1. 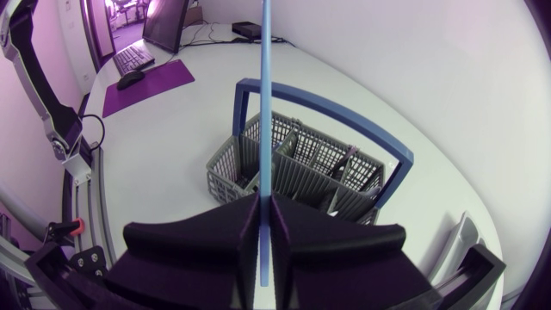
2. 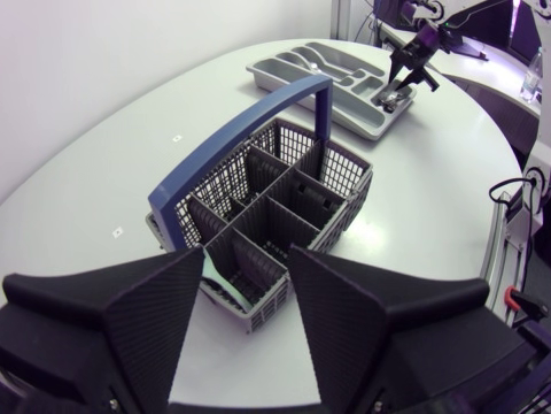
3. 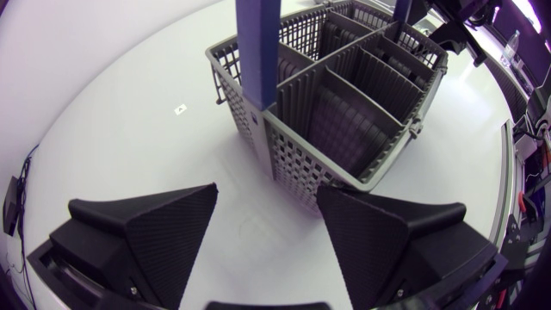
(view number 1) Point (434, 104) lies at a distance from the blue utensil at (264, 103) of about 66.5 cm.
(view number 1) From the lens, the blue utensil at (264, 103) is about 10.0 cm away.
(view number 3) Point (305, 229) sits 17.6 cm from the camera.
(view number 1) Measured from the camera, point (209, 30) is 108.2 cm away.
